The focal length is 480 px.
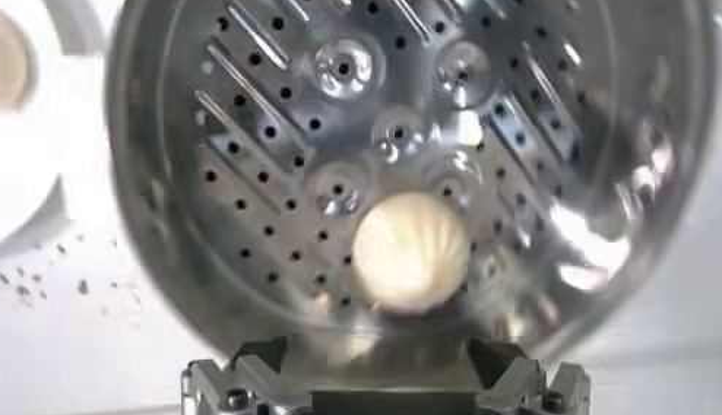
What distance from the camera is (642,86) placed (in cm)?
28.8

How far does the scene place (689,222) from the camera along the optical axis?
57.6cm

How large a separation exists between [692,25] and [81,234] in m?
0.482

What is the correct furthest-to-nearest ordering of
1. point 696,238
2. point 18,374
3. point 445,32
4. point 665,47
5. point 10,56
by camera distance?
point 696,238 > point 18,374 > point 10,56 > point 445,32 > point 665,47

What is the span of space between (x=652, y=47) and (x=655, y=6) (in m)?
0.022

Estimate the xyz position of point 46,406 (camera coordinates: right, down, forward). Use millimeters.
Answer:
(-329, 208, 482)

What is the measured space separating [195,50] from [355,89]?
0.098 m

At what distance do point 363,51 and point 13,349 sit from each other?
445 millimetres

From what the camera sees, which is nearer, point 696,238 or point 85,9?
point 85,9

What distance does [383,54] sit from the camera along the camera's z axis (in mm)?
305

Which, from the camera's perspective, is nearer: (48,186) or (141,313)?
(48,186)

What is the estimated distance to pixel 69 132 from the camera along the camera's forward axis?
0.402 m

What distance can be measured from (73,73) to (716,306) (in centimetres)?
75.7

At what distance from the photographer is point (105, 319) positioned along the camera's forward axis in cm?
46.7

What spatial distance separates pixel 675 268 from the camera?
0.596 metres

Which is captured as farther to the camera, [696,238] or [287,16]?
[696,238]

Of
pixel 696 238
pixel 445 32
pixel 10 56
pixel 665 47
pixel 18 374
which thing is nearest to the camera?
pixel 665 47

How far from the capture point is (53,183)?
16.22 inches

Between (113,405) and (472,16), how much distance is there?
50.9cm

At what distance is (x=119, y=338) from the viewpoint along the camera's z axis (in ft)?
1.559

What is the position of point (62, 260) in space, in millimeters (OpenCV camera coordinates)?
(-280, 50, 440)

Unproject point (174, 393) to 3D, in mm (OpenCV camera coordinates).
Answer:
(-203, 203, 507)

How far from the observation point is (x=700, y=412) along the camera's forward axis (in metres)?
0.454
